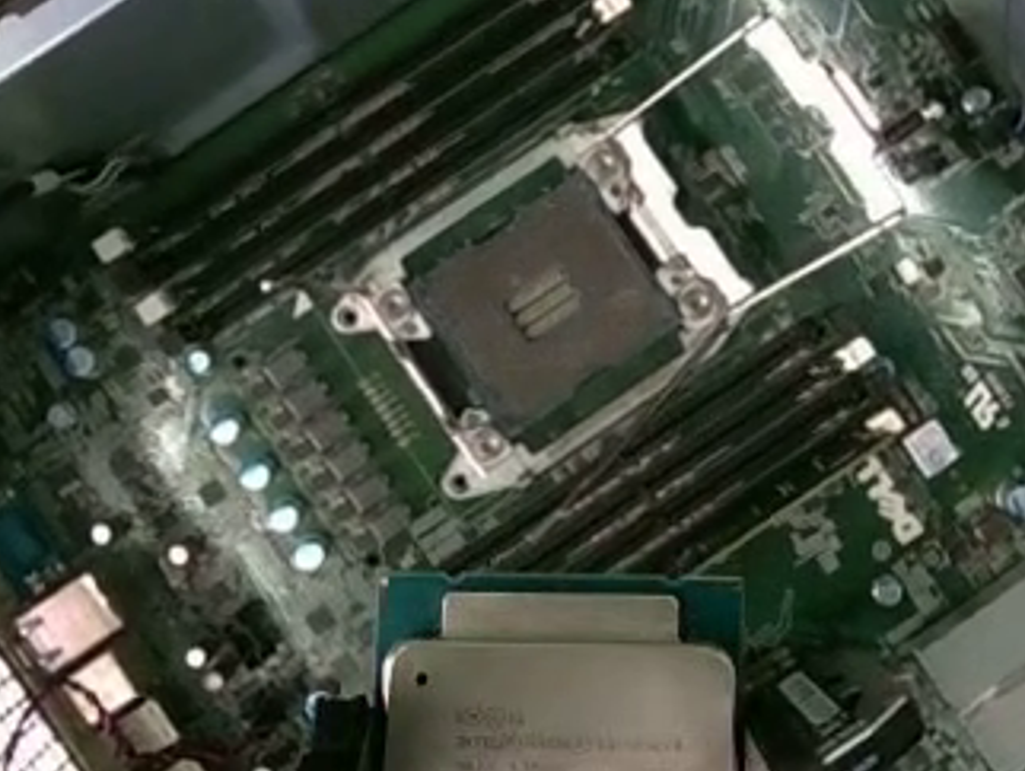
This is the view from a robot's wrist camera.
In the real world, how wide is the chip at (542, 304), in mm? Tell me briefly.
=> The width across the chip at (542, 304) works out to 59 mm.
